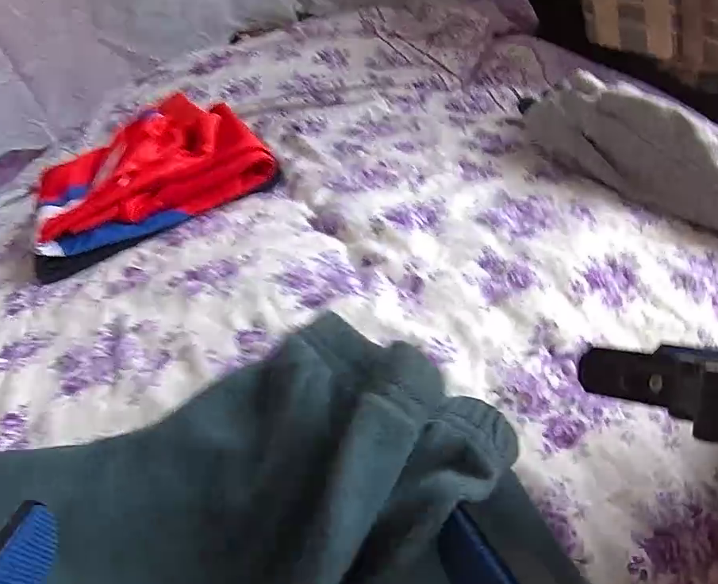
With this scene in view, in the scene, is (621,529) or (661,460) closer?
(621,529)

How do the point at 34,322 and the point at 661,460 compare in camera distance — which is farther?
the point at 34,322

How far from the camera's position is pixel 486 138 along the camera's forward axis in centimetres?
51.6

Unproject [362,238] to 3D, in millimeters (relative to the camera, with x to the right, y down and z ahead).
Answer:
(3, -39, 358)

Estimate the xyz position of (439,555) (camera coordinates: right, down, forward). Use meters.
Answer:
(0.022, 0.060, 0.103)

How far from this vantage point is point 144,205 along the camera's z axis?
411mm

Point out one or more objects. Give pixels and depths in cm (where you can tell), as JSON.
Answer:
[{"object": "teal pants", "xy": [217, 566]}, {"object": "flowered bedspread", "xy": [449, 266], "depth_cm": 31.5}]

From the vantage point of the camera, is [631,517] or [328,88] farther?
[328,88]

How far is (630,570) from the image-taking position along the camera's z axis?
0.459 feet

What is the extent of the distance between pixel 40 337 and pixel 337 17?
2.286 ft

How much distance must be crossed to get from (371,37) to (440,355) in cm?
68.8

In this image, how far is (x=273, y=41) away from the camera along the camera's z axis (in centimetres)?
70.9

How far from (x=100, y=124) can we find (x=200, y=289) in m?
0.514

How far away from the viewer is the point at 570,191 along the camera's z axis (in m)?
0.389

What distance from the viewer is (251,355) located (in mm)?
258

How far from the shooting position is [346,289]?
301 millimetres

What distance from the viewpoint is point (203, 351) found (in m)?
0.265

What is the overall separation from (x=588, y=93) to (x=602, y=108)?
0.031m
